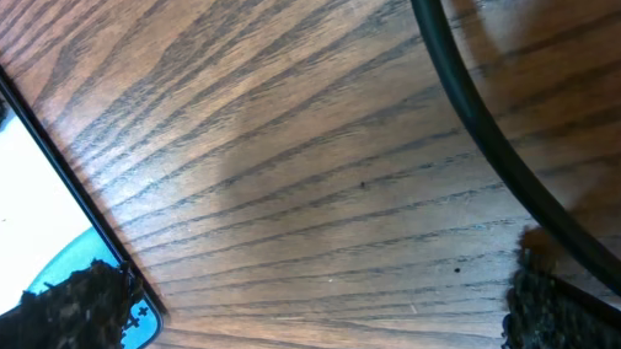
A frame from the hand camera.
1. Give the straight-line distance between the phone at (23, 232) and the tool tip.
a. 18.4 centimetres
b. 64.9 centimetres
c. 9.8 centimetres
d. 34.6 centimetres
a.
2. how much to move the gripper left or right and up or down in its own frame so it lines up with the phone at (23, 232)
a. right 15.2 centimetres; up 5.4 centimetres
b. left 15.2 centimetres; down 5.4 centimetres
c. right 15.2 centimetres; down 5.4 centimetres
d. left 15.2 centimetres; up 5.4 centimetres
b.
